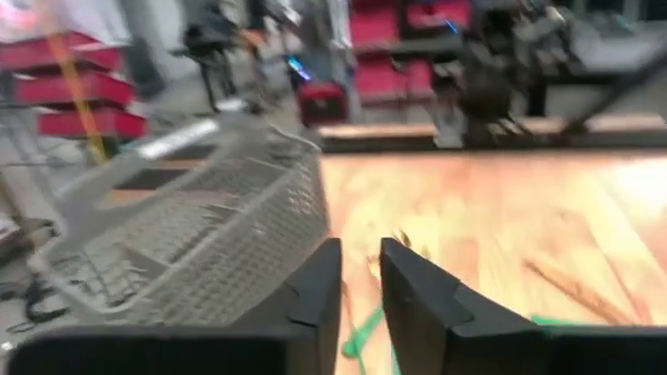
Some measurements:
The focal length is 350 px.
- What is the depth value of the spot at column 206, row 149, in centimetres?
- Around 42.7 centimetres.
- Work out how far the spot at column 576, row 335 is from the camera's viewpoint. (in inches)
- 1.3 inches.
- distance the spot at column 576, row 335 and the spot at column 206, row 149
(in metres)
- roughly 0.435 metres
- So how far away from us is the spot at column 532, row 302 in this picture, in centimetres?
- It's 34.4 centimetres away.
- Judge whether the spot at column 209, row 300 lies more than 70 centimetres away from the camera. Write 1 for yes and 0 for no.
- 0
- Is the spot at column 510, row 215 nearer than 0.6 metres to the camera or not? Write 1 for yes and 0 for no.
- 1
